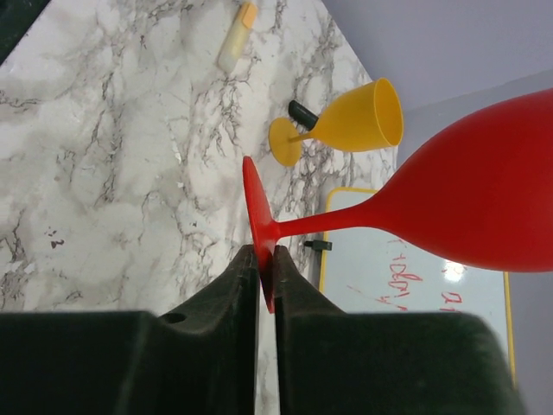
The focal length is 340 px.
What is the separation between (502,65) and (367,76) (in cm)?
29.3

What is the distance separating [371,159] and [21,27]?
0.630 m

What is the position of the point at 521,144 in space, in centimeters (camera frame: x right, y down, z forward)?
(8.7, -2.3, 12.0)

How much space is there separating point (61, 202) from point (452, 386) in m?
0.321

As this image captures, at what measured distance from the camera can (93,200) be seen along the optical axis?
0.301 m

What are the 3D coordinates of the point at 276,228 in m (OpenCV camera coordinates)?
(-0.001, 0.009, 0.162)

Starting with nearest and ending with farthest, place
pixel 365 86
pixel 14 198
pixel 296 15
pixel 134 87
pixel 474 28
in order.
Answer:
pixel 14 198
pixel 134 87
pixel 365 86
pixel 296 15
pixel 474 28

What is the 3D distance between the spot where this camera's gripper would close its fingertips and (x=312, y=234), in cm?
40.4

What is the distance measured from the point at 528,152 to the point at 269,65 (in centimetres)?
44.8

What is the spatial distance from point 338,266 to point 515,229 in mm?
402

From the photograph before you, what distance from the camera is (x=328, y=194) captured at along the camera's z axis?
0.553 m

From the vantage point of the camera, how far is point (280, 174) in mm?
503

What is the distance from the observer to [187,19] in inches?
15.62

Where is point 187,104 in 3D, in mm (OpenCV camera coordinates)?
(-105, -122, 388)

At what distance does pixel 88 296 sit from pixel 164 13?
0.308 m

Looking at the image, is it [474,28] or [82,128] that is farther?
[474,28]

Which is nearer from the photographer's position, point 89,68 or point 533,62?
point 89,68

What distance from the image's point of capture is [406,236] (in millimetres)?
152

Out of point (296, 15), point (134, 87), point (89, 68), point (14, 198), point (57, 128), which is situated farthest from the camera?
point (296, 15)

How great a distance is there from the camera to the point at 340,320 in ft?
0.107

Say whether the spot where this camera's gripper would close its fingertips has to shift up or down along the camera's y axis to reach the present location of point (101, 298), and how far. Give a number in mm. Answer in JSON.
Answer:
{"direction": "down", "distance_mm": 59}

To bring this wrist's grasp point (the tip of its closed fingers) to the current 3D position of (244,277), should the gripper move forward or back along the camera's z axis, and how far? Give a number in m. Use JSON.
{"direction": "back", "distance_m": 0.044}

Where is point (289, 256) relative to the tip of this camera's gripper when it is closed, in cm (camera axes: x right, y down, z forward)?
(1.0, -0.2, -2.3)

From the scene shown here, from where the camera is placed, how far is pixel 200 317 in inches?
2.88

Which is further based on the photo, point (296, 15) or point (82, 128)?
point (296, 15)

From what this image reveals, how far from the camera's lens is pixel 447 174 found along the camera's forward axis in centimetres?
13.4

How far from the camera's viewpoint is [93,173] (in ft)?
0.992
